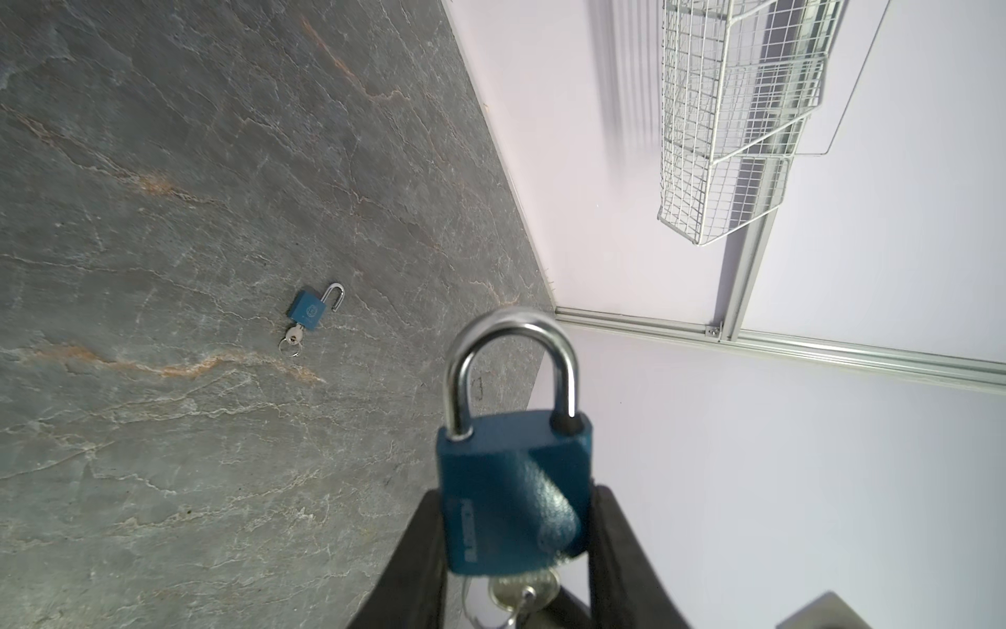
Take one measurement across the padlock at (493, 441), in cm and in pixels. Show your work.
Actual span ~ 3.6 cm
Endpoints: (437, 441), (591, 441)
Apparent span = 591 - 437 = 154 px
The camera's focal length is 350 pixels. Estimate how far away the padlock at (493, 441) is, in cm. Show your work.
Depth = focal length * actual span / apparent span = 350 * 3.6 / 154 = 8.2 cm
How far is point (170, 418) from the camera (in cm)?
23.7
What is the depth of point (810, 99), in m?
0.377
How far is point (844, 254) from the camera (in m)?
0.542
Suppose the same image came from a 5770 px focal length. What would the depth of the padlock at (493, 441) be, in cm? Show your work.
Depth = focal length * actual span / apparent span = 5770 * 3.6 / 154 = 134.9 cm
